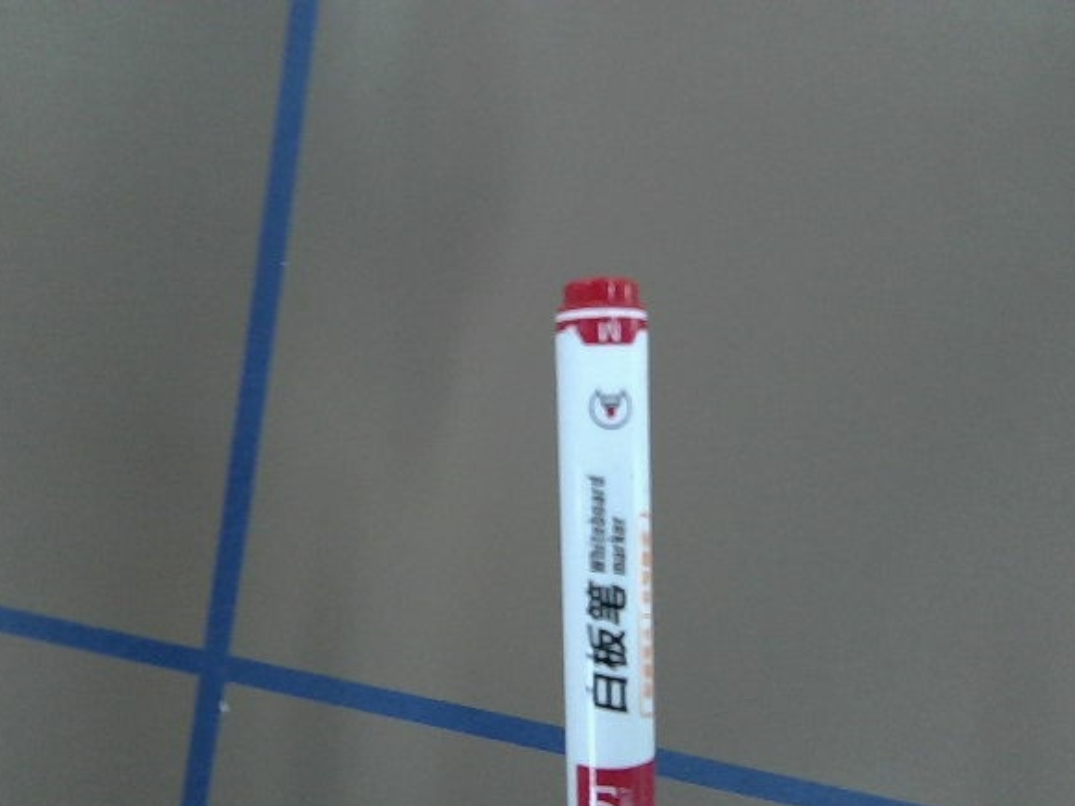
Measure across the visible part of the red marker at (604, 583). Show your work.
Actual size ≈ 1.3 cm
Endpoints: (564, 584), (651, 583)
Apparent size = √((651 - 564)² + (584 - 583)²) = 87 px
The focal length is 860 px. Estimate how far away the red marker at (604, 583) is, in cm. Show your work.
Distance from the camera = focal length × actual size / apparent size = 860 × 1.3 / 87 = 12.9 cm
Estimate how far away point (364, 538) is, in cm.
30.4
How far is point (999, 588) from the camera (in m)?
0.290
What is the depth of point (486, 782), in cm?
30.5
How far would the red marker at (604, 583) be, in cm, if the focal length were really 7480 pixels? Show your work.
Distance from the camera = focal length × actual size / apparent size = 7480 × 1.3 / 87 = 111.8 cm
